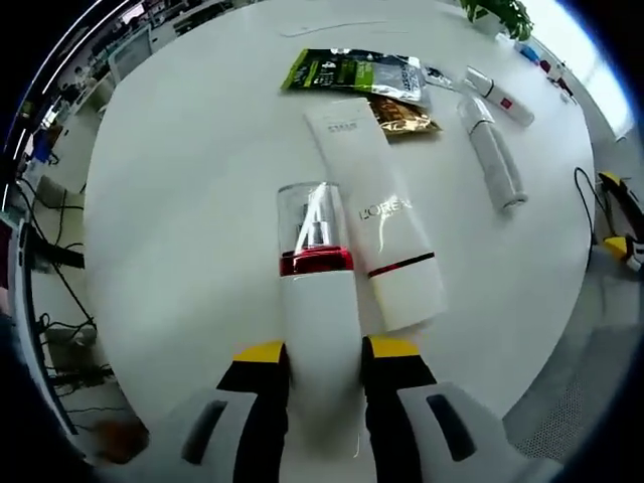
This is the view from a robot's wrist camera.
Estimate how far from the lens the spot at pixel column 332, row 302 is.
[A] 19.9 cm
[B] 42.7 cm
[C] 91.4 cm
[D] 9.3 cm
D
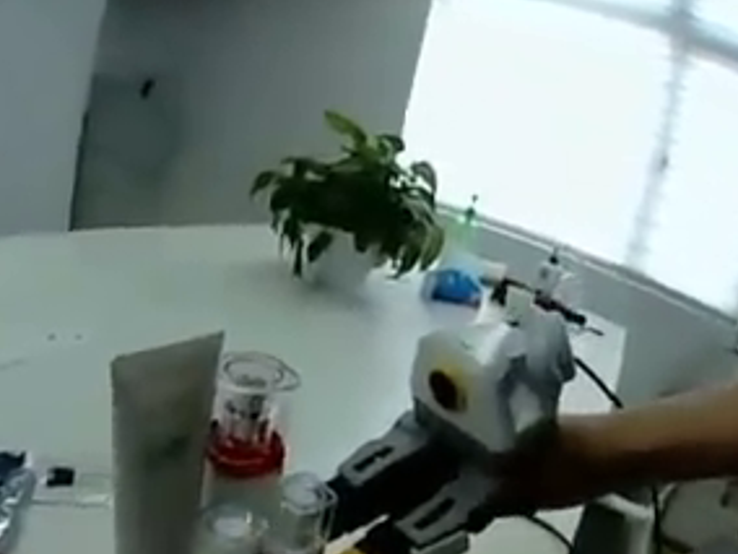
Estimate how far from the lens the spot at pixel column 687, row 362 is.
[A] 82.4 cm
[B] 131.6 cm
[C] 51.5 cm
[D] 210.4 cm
D
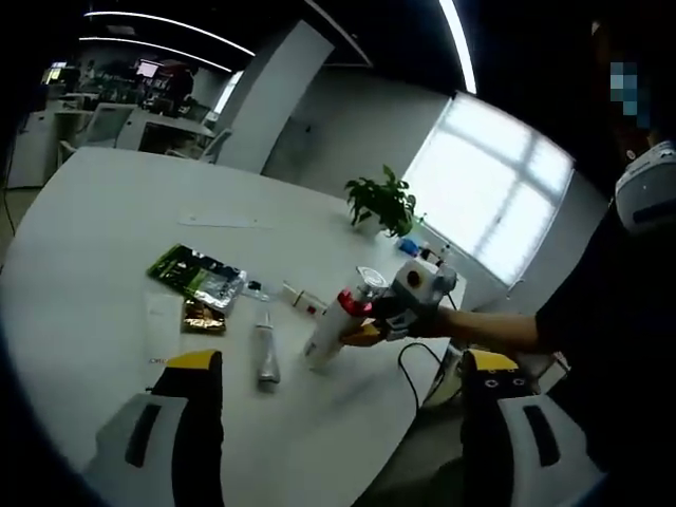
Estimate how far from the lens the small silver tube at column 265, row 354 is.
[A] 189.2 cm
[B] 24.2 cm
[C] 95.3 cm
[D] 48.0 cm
B
